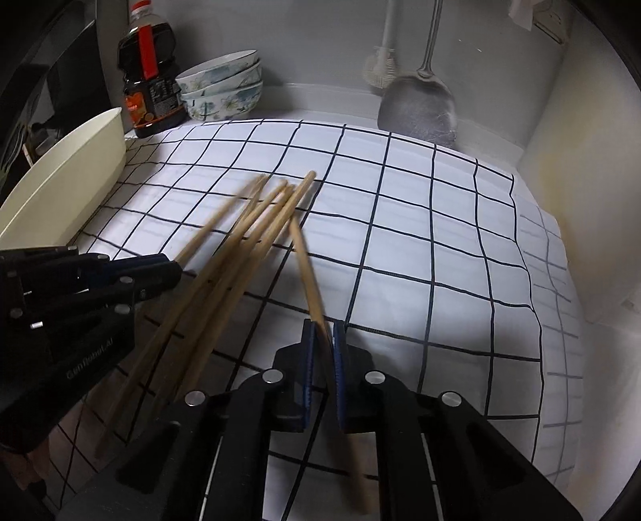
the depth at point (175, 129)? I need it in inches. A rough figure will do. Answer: Approximately 10 in.
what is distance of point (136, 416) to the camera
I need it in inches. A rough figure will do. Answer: 4 in, roughly.
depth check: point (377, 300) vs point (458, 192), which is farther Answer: Point (458, 192) is the more distant one.
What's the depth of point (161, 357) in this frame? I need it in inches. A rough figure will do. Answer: Approximately 4 in.
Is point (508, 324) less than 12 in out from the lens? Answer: yes
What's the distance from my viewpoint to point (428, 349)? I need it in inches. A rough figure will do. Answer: Looks like 5 in.
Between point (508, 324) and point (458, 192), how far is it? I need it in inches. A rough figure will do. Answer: Around 5 in.
